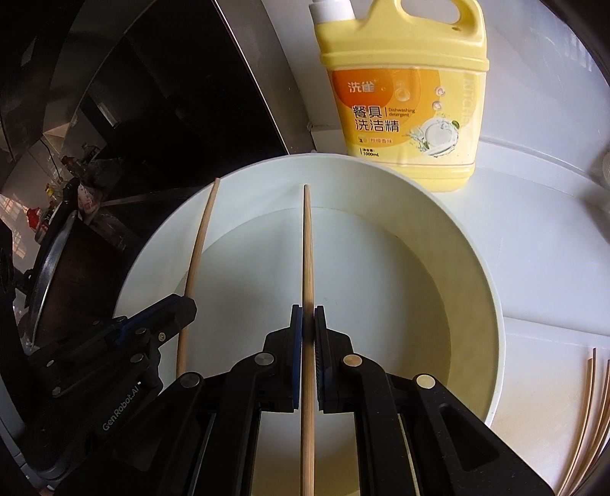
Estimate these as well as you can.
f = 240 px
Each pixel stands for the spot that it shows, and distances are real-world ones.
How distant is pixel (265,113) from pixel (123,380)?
24.2 centimeters
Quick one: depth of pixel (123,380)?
6.3 centimeters
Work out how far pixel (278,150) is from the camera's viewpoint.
24.3 centimeters
